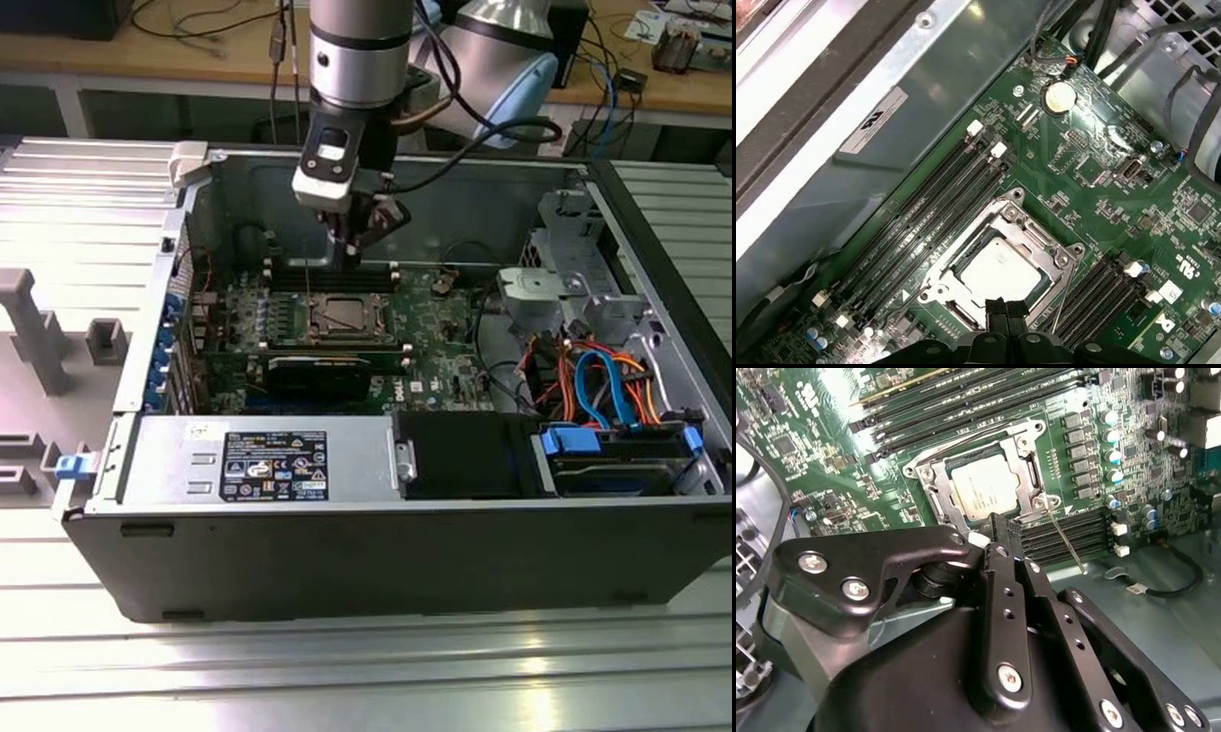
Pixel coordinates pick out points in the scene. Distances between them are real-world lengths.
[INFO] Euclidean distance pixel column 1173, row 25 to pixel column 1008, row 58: 11.6 centimetres
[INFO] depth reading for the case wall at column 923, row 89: 14.1 centimetres
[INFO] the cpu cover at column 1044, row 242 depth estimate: 22.6 centimetres
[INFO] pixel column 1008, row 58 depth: 22.4 centimetres
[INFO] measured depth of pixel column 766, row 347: 23.8 centimetres
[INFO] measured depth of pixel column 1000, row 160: 22.9 centimetres
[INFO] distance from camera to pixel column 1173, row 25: 22.8 centimetres
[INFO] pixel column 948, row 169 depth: 23.1 centimetres
